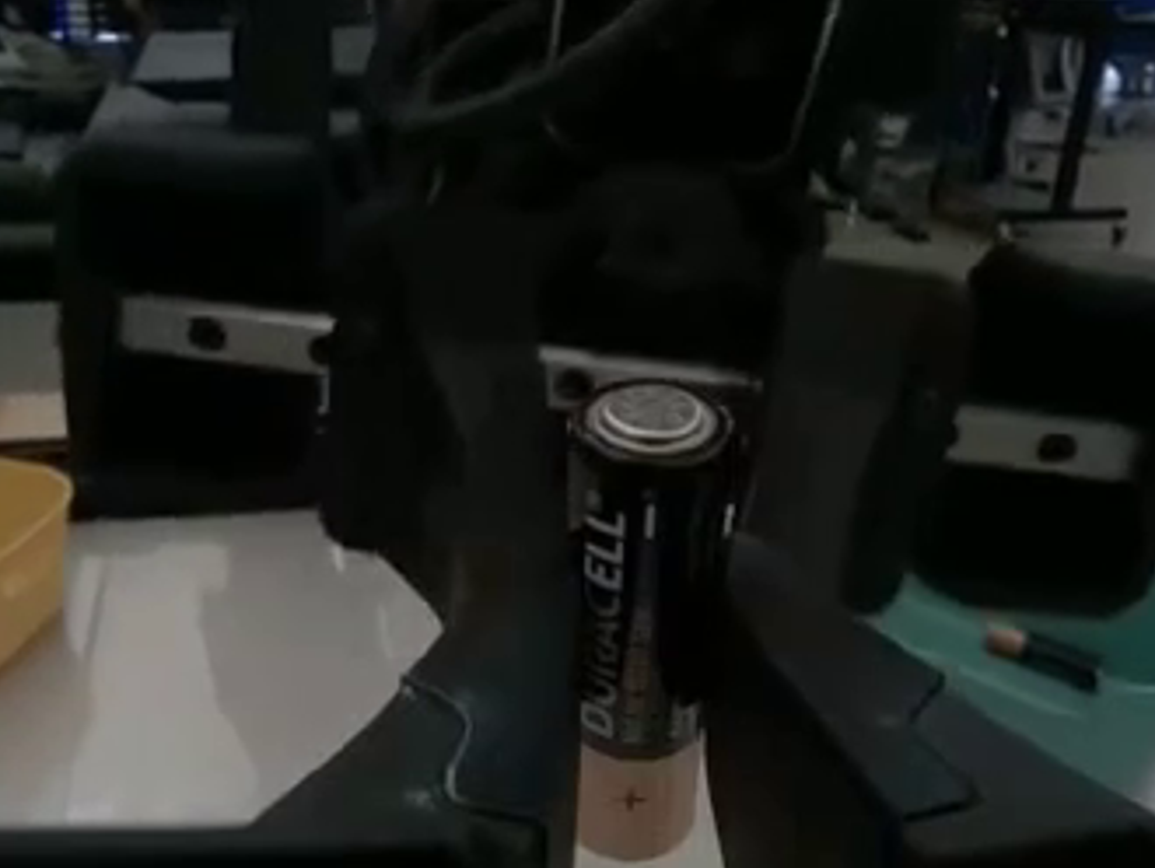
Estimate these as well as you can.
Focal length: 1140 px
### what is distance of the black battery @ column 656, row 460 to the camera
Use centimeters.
The distance from the camera to the black battery @ column 656, row 460 is 9.0 centimeters.

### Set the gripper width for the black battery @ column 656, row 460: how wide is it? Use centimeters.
The span of the black battery @ column 656, row 460 from edge to edge is 1.2 centimeters.

